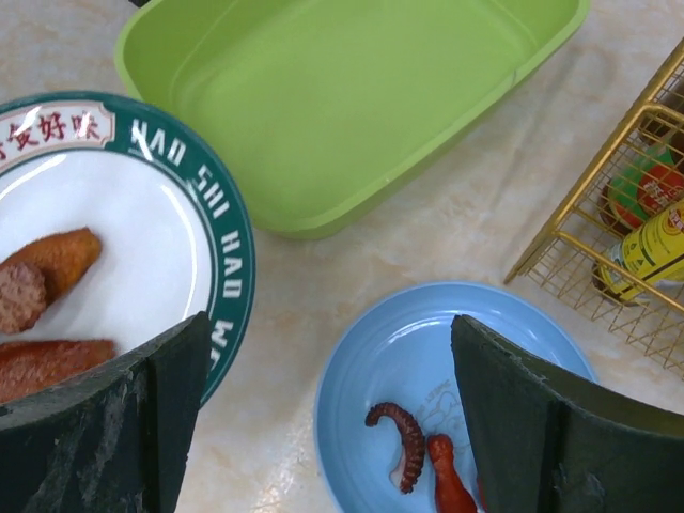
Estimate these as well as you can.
Q1. Between the point at column 286, row 137 and the point at column 53, row 347, which is nearer the lens?
A1. the point at column 53, row 347

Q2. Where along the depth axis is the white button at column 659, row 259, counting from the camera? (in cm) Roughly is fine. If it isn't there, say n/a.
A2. n/a

Q3. Find a small blue plate and give the pixel. If it isn't there, say n/a.
A3. column 391, row 363

Q4. Let me know whether the point at column 576, row 308 is farther from the camera than 20 centimetres. Write 1 for yes and 0 for no.
A4. 1

